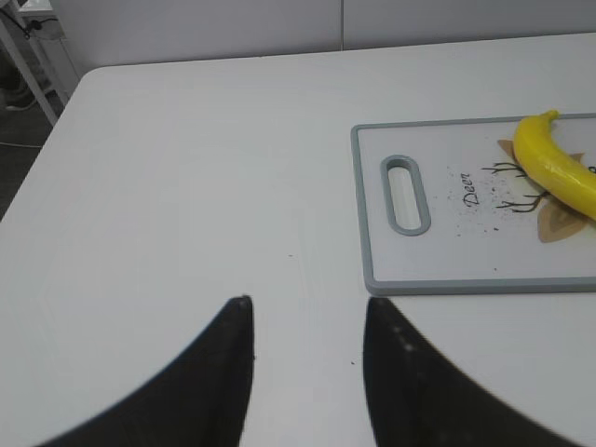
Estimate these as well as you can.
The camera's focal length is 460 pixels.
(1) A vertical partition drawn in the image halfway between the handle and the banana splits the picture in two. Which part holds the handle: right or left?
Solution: left
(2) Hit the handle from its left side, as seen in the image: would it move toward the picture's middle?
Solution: no
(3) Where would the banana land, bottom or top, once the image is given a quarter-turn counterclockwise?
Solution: top
